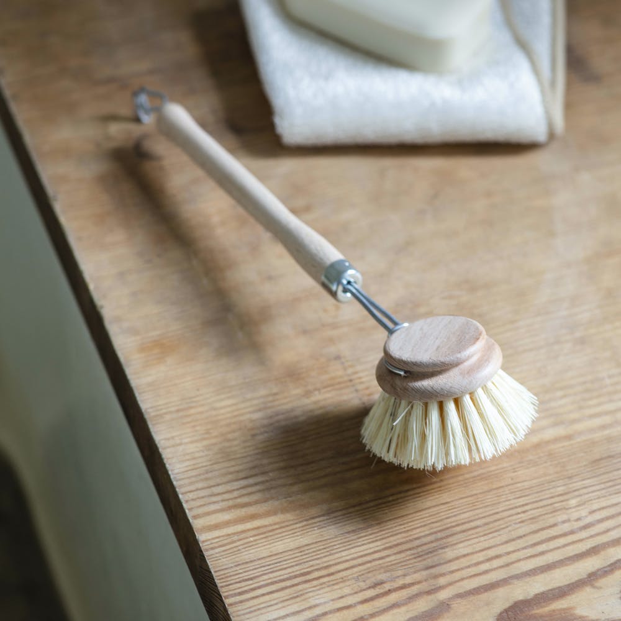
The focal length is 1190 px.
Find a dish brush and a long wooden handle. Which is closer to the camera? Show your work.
Dish brush: at (416, 354), depth ≈ 42.3 cm
Long wooden handle: at (248, 190), depth ≈ 52.1 cm
Depths: 42.3 < 52.1
Answer: dish brush
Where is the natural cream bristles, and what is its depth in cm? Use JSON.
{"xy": [450, 425], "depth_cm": 43.2}
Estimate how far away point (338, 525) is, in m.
0.441
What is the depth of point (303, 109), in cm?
59.0
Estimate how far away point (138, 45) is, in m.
0.680
